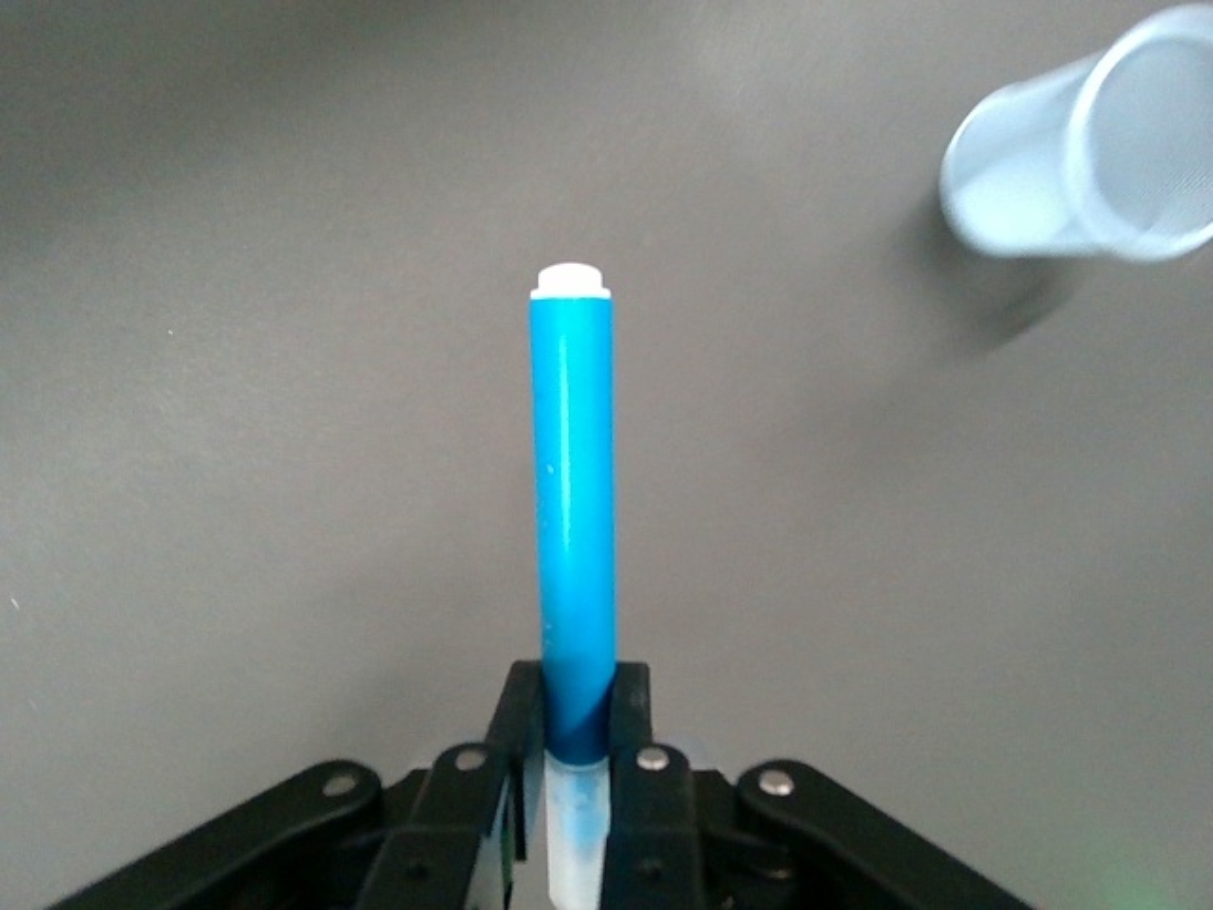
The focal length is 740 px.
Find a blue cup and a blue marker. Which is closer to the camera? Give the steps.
Blue cup: at (1090, 160), depth: about 29.5 cm
Blue marker: at (573, 514), depth: about 13.8 cm
Comparison: 13.8 < 29.5
Closer: blue marker
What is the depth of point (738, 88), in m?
0.363
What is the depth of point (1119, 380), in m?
0.414
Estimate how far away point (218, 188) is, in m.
0.350
